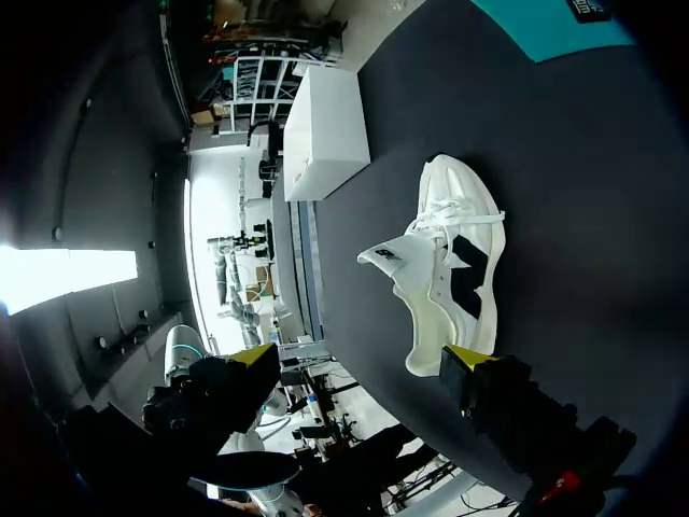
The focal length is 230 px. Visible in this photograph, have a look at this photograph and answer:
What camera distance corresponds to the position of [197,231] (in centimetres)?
374.8

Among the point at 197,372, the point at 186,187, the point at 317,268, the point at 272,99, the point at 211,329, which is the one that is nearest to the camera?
the point at 197,372

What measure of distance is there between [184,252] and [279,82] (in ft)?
12.112

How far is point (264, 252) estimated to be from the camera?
404.0 centimetres

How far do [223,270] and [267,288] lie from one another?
9.668 ft

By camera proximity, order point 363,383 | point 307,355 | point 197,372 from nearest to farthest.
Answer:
point 197,372
point 363,383
point 307,355

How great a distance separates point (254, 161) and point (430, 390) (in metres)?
4.763

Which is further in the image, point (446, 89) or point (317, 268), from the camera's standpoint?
point (317, 268)

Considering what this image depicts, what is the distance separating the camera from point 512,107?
179mm

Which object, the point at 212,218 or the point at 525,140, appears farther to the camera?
the point at 212,218

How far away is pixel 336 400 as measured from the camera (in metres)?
4.094

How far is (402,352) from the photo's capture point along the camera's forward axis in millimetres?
480

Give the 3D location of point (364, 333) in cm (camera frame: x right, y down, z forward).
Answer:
(1.1, 20.0, 64.2)

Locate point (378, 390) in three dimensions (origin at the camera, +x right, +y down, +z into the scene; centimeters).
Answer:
(5.4, 38.1, 61.2)

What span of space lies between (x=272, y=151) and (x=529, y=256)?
3.600 meters

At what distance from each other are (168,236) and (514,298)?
5264 millimetres

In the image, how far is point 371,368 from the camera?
2.073 ft

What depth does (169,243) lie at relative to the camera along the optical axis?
342.0 cm

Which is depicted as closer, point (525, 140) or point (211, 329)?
point (525, 140)

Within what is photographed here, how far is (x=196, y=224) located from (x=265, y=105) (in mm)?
2785

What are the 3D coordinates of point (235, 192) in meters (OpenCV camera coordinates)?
(-2.558, -1.488, 3.936)

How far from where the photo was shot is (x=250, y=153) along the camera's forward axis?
12.522ft

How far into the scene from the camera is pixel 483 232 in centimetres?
23.3
